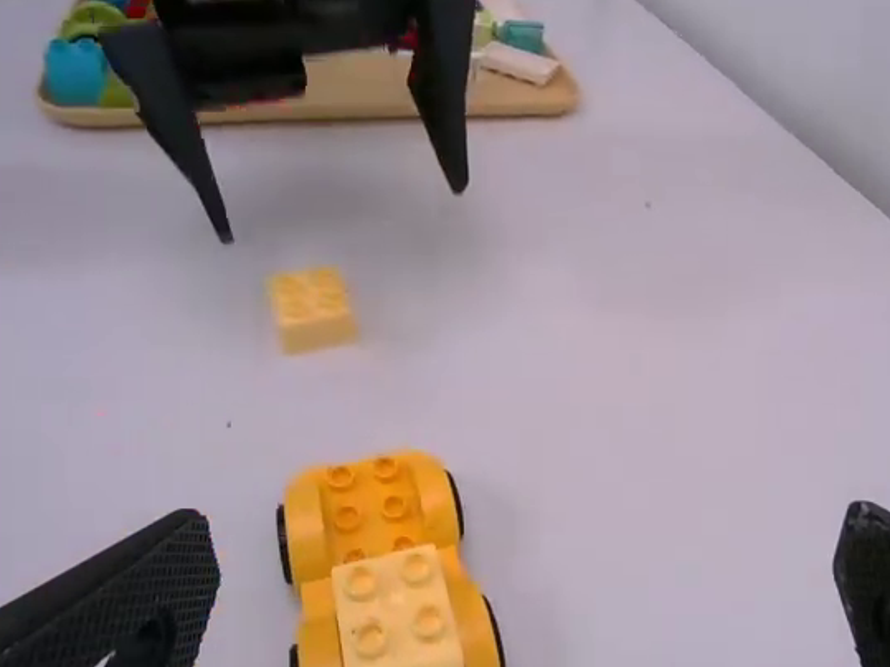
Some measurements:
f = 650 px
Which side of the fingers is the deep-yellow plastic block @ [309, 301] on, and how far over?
Left 3.8 inches.
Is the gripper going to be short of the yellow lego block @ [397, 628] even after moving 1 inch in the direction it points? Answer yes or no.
Yes.
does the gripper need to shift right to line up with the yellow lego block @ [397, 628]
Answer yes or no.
No.
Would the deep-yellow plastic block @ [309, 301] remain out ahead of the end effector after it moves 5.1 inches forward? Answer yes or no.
Yes.
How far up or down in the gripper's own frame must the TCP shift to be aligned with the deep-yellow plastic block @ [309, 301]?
Down 2.1 inches.
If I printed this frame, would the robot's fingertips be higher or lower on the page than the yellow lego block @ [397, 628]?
Higher.
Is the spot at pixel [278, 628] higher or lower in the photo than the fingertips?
Lower.
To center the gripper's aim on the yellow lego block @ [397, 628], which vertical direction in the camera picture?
Down.
